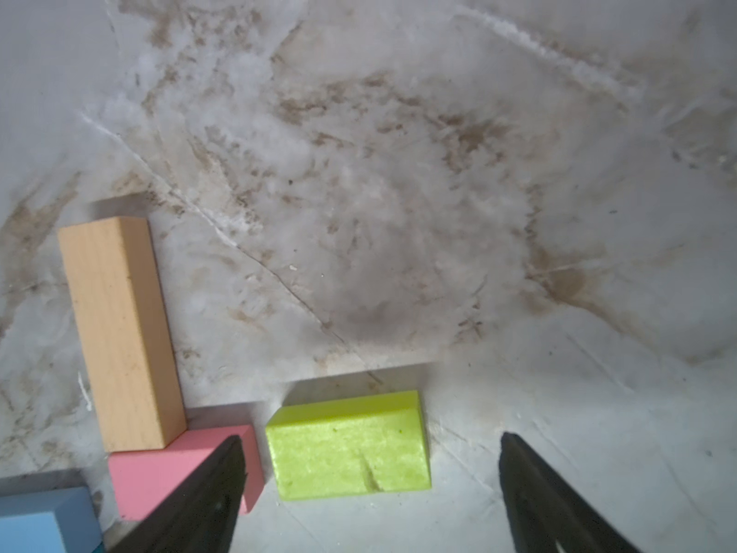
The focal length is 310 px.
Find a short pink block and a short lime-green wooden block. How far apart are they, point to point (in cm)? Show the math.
Short pink block: at (167, 472), depth ≈ 12.7 cm
Short lime-green wooden block: at (350, 448), depth ≈ 11.5 cm
Offset in the image plane ≈ 7.8 cm
Depth offset = 12.7 − 11.5 = 1.2 cm
Total distance = √(offset in the image plane² + depth offset²) = √(7.8² + 1.2²) = 7.9 cm
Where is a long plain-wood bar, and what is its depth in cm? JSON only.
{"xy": [119, 330], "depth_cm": 12.4}
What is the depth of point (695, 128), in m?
0.103
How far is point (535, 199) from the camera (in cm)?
11.2
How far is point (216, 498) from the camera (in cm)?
7.9
